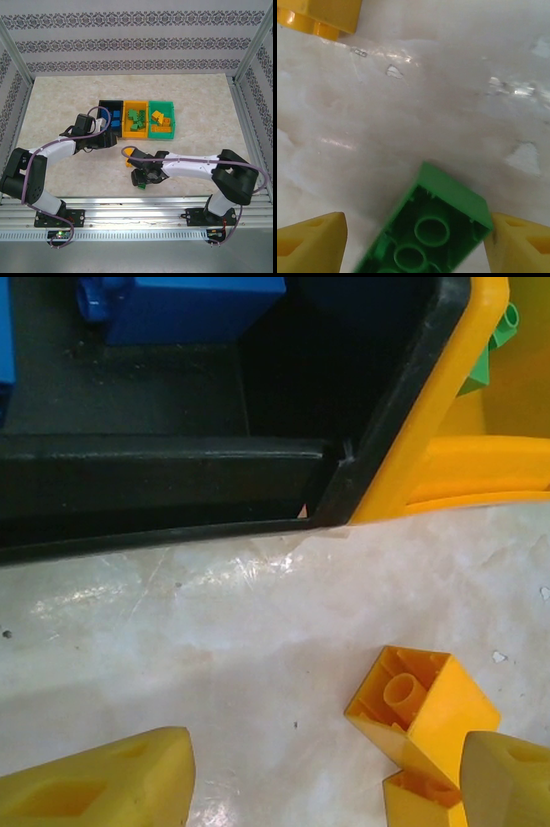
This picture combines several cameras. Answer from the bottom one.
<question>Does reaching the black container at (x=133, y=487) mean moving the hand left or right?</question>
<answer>left</answer>
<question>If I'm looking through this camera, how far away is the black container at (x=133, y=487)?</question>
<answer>95 millimetres</answer>
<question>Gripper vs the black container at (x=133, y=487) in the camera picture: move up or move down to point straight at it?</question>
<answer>up</answer>
